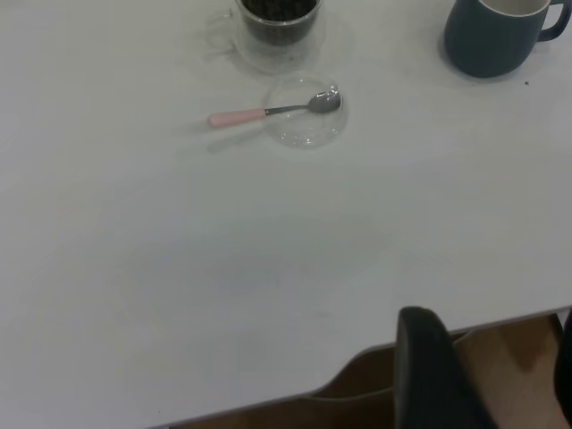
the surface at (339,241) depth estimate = 19.8in
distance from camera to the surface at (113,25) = 23.8in
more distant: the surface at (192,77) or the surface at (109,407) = the surface at (192,77)
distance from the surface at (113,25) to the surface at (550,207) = 19.3in
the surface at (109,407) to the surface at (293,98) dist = 13.3in
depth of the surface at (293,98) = 22.3in
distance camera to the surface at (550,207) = 20.6in
